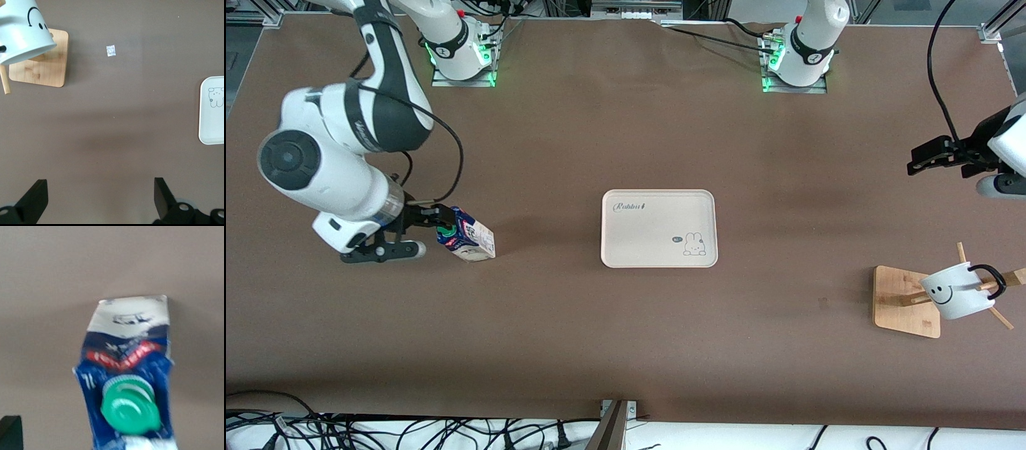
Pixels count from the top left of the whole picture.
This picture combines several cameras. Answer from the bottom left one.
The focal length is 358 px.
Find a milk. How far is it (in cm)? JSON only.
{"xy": [129, 389], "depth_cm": 21.7}
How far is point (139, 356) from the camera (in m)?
0.243
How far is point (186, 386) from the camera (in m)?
0.420
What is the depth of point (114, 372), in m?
0.229
